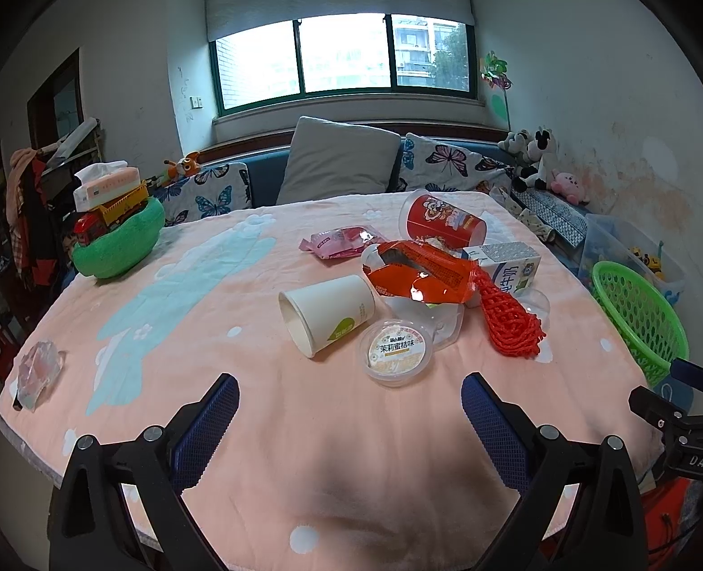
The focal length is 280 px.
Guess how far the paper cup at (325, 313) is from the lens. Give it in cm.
It's roughly 25.7 cm from the lens.

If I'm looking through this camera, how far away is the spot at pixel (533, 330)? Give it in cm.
Close to 22.4 cm.

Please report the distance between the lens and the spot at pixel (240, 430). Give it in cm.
20.9 cm or so.

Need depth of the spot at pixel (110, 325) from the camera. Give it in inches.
That's 13.2 in.

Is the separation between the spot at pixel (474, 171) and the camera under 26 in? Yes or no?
no

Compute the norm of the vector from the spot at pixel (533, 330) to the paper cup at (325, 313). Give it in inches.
Roughly 8.0 in.

